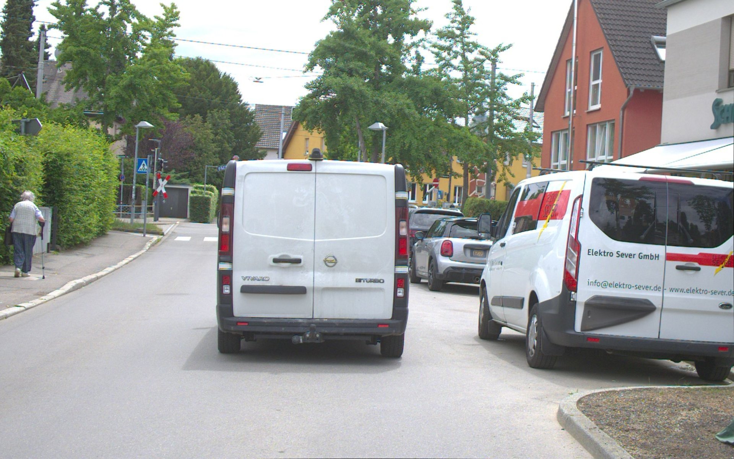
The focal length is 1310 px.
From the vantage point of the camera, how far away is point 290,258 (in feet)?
39.2

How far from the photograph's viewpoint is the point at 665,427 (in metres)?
8.82

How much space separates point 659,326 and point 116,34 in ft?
143

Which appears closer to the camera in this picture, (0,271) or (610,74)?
(0,271)

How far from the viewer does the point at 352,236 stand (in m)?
12.0

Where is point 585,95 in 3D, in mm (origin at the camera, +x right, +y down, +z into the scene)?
(7962, -4624, 47258)

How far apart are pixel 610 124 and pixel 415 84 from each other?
10486mm

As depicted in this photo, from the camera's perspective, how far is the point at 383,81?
54.4 metres

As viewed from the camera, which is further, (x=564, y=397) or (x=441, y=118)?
(x=441, y=118)

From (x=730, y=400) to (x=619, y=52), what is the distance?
35542mm

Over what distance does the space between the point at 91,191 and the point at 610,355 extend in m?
24.6

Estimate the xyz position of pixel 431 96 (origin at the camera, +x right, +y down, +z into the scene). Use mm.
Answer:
(2680, -5131, 52933)

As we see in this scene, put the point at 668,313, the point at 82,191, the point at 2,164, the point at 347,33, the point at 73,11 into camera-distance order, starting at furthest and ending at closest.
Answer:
the point at 73,11, the point at 347,33, the point at 82,191, the point at 2,164, the point at 668,313

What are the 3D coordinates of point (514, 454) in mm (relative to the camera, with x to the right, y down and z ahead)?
(919, 1394, 8006)

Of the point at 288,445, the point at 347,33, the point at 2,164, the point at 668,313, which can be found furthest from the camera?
the point at 347,33

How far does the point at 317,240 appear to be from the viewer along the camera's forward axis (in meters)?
12.0

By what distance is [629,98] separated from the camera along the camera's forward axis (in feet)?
144

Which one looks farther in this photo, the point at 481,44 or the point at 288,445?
the point at 481,44

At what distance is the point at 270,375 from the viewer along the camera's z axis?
1143 centimetres

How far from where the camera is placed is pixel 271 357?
12.9 meters

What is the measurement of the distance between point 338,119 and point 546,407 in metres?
35.8

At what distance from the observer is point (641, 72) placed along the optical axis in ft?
140

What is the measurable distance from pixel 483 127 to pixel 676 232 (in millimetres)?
51842
